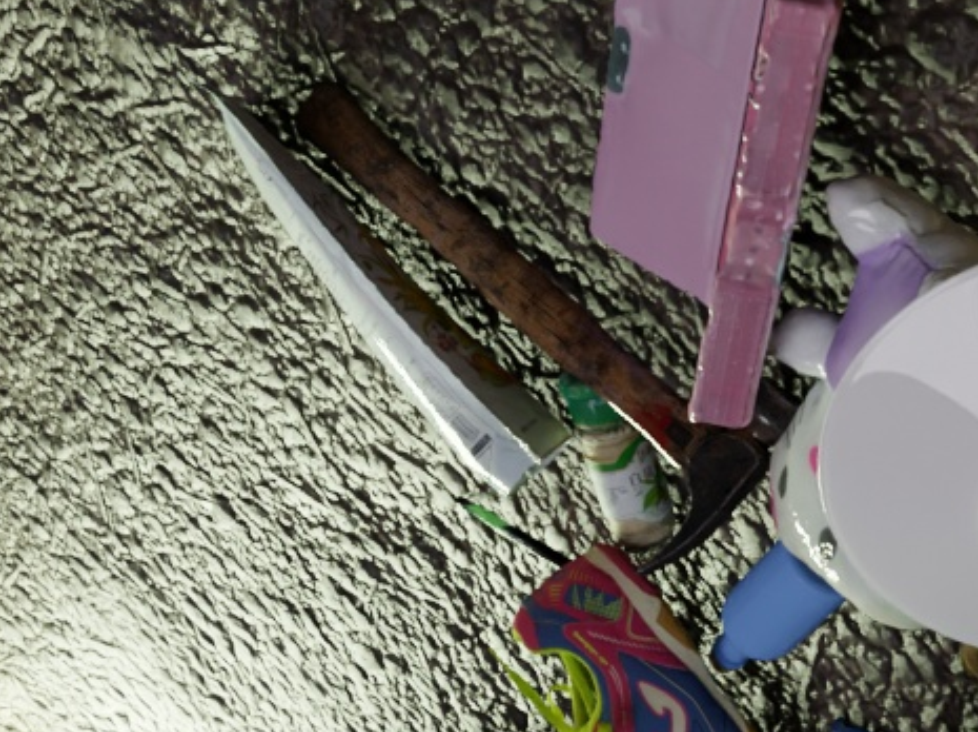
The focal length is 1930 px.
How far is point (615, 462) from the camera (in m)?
1.041
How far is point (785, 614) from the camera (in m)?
1.032
